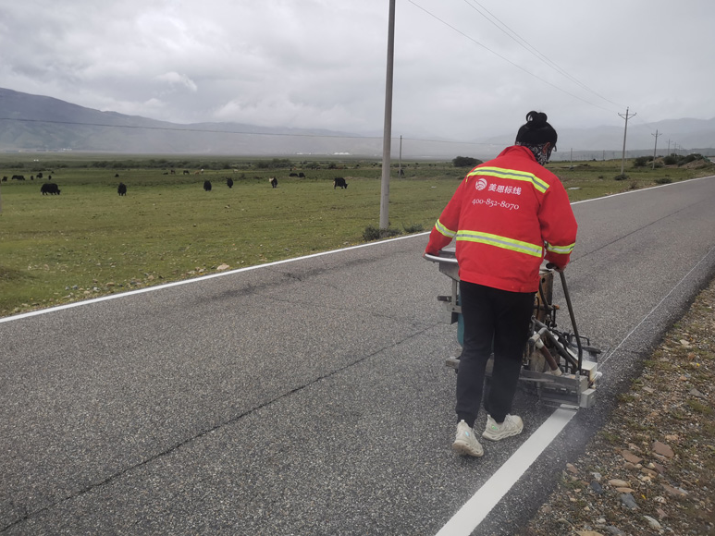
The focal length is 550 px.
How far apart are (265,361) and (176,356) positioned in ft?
2.76

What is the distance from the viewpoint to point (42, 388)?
4343mm

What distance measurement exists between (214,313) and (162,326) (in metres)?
0.64

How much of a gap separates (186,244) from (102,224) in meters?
9.18

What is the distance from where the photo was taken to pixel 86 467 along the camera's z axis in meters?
3.28

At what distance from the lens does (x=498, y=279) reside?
327cm

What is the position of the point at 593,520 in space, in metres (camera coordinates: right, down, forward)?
(1.23, 1.32, 2.88)

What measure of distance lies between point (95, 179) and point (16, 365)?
7123cm

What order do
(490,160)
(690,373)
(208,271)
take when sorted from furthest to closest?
(208,271), (690,373), (490,160)

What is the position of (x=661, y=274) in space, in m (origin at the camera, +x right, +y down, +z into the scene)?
(4.75, 0.11, 8.63)

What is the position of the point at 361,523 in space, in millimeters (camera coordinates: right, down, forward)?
(19, 1290, 2797)

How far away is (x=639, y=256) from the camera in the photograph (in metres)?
10.1

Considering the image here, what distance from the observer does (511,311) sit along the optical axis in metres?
3.40

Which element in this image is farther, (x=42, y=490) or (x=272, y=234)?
(x=272, y=234)

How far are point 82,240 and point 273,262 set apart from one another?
11.6m

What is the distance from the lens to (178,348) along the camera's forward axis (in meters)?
5.21

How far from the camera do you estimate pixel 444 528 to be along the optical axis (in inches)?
110

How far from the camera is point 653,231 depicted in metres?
13.3

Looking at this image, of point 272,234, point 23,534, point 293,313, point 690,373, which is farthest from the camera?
point 272,234

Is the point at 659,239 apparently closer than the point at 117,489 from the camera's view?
No

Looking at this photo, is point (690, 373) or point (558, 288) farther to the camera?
point (558, 288)

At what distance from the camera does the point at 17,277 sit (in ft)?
33.8

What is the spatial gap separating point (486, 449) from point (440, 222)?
1.52m
